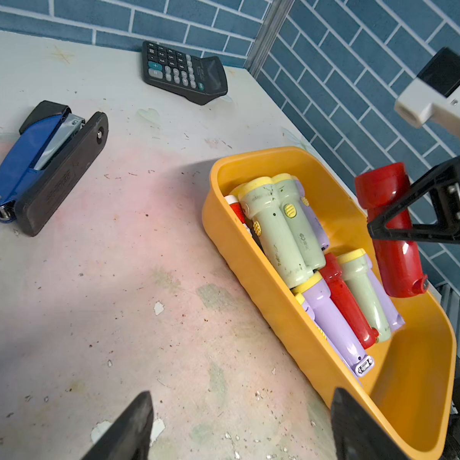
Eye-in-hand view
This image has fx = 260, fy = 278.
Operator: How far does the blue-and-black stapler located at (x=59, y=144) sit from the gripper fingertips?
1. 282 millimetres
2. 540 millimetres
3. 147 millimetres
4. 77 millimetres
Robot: 1
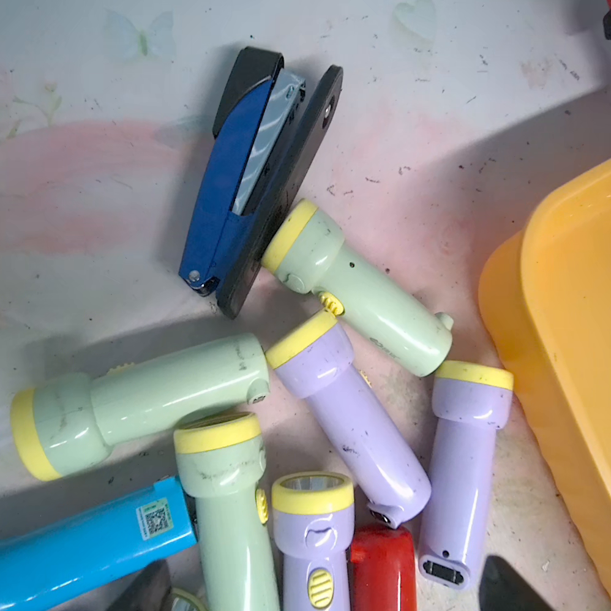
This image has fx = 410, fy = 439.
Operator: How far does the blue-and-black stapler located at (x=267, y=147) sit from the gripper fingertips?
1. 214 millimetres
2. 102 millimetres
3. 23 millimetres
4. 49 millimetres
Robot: 1
